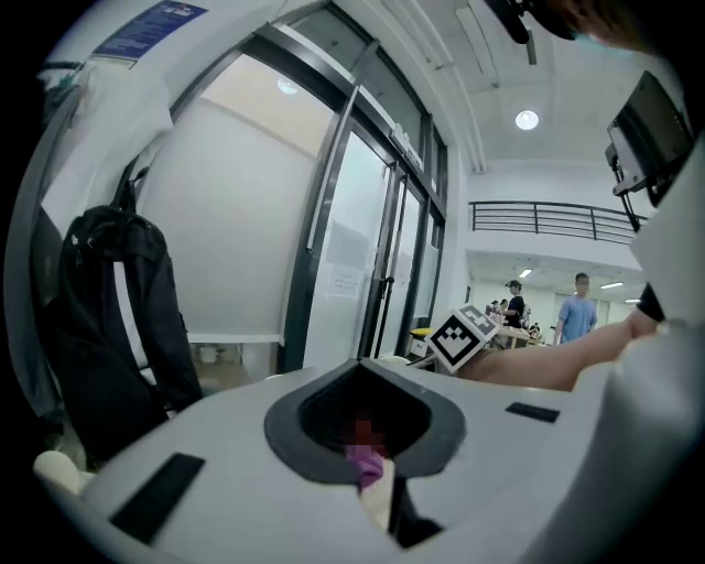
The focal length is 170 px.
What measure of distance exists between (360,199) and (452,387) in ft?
4.64

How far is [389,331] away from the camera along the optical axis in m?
1.88

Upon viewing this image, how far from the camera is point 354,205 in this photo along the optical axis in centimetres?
125.0

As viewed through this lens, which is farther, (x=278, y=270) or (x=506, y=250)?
(x=506, y=250)

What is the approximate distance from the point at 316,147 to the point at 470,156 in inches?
173.37

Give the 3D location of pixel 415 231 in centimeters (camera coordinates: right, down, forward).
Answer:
(81.0, -62.0, 208.4)

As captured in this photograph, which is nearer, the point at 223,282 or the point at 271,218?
the point at 223,282

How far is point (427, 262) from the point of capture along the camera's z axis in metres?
2.52

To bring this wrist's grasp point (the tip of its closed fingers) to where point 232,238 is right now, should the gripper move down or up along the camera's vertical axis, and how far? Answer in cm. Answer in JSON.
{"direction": "up", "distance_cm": 25.7}

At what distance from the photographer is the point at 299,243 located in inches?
38.11

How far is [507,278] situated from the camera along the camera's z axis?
12.013 ft

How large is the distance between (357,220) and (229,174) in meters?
0.93

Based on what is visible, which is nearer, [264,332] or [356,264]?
[264,332]

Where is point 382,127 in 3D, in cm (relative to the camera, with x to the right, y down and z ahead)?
(27.0, -145.5, 125.4)

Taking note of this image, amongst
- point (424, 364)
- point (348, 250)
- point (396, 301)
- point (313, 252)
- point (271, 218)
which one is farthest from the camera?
point (396, 301)

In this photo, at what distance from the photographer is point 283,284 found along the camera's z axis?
95.3 centimetres

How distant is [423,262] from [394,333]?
1.04 meters

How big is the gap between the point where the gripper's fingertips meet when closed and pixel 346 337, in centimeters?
136.1

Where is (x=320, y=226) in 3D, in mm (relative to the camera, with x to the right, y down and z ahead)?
(-222, -336, 1026)

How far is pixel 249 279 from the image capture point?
809 mm

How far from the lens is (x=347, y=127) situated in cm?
105.4

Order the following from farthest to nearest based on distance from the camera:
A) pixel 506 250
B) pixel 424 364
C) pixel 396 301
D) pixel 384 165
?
pixel 506 250 → pixel 396 301 → pixel 384 165 → pixel 424 364

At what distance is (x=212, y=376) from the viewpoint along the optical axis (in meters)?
0.73

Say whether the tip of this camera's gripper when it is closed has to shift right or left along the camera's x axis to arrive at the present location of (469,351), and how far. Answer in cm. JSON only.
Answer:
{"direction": "right", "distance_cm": 13.8}

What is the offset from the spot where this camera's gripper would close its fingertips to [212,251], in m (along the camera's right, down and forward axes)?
(-0.703, -0.185, 0.549)

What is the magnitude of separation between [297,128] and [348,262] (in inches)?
40.64

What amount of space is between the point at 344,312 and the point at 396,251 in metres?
0.81
